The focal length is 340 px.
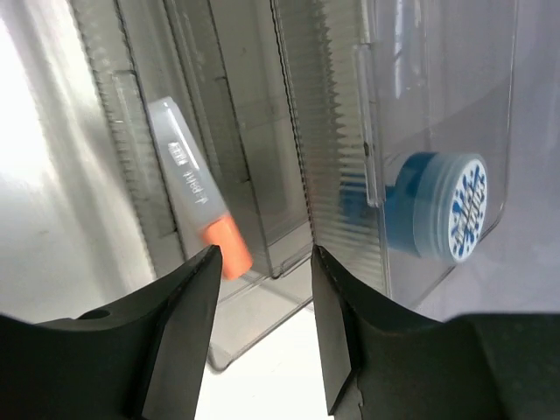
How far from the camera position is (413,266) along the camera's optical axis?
0.21 m

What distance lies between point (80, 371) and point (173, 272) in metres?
0.06

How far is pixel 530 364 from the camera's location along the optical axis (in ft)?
0.10

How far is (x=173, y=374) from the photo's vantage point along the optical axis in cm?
8.4

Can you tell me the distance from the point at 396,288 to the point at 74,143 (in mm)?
213

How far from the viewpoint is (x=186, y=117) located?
0.843ft

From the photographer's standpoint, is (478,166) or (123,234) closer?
(478,166)

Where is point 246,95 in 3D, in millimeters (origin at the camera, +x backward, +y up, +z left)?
(-288, 100, 29)

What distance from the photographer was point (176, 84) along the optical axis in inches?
9.76

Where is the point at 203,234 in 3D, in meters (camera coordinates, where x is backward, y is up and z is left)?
(-0.202, -0.012, 0.045)

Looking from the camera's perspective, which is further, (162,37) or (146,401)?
(162,37)

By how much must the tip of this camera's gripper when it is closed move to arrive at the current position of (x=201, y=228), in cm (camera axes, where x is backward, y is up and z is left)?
(-5.1, 0.9, 4.0)

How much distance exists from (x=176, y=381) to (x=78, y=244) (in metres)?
0.17

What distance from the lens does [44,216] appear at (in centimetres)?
20.5

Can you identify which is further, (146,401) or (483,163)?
(483,163)

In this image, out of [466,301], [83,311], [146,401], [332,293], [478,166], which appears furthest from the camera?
[466,301]

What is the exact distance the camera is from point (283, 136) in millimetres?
319

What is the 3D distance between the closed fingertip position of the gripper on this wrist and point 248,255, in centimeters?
7.4

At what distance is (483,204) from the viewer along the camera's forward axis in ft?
0.67

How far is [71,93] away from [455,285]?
0.49 metres

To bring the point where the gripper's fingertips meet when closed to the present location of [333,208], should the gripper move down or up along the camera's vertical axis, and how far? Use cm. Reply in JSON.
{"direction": "up", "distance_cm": 2.0}

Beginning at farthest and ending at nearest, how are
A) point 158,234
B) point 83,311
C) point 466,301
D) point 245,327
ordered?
point 466,301 > point 245,327 > point 83,311 > point 158,234

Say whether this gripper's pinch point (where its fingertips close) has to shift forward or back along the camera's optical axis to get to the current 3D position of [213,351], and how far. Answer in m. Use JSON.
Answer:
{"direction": "forward", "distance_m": 0.036}

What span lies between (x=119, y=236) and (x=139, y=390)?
0.631ft

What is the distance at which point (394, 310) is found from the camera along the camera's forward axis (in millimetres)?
80

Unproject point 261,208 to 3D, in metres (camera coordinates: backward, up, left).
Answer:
(-0.320, 0.006, 0.018)
